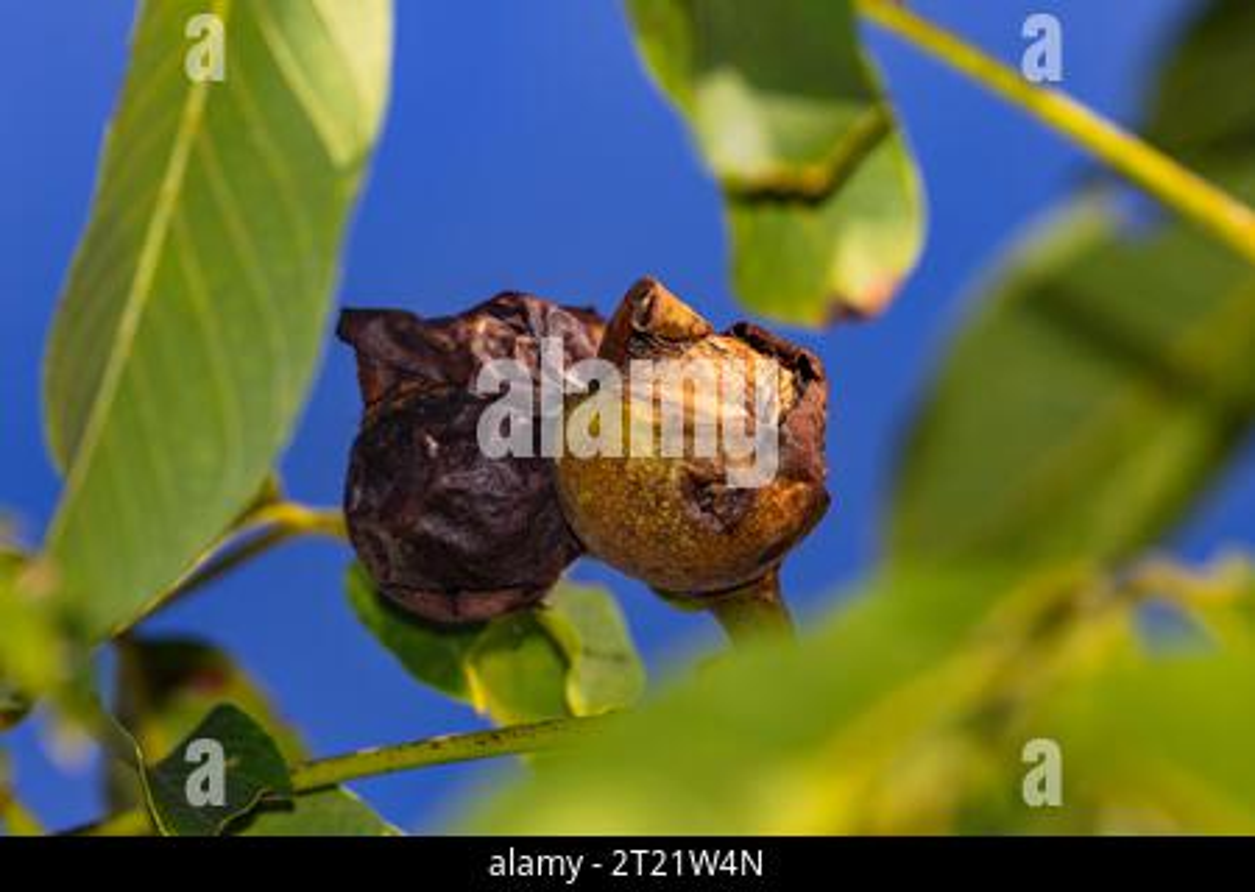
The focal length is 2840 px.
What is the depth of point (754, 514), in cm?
41.9
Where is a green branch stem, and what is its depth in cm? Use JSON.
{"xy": [391, 762], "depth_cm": 42.6}
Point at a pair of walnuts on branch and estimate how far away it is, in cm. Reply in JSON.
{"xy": [567, 497], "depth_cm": 43.0}
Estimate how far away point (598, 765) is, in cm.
26.2
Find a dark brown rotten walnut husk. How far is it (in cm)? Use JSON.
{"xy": [442, 464], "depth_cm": 43.9}
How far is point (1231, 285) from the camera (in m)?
0.330
